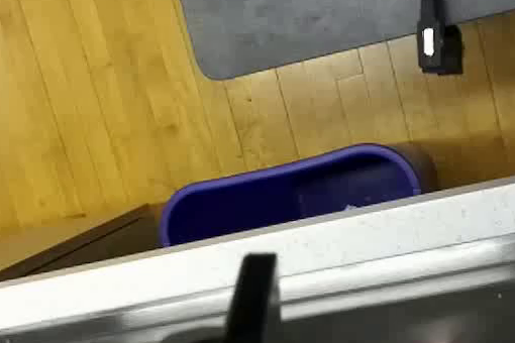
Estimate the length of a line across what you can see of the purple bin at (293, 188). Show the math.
Actual size ~ 42.6 cm
Edges: (161, 217), (419, 163)
Size in pixels = sqrt((419 - 161)**2 + (217 - 163)**2) = 264 px
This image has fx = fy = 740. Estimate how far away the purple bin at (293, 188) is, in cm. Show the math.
Depth = focal length * actual size / size in pixels = 740 * 42.6 / 264 = 119.4 cm
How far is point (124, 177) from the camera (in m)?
1.58
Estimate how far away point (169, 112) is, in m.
1.53
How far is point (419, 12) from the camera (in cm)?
58.3
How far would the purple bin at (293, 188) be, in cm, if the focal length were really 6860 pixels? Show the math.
Depth = focal length * actual size / size in pixels = 6860 * 42.6 / 264 = 1107.0 cm
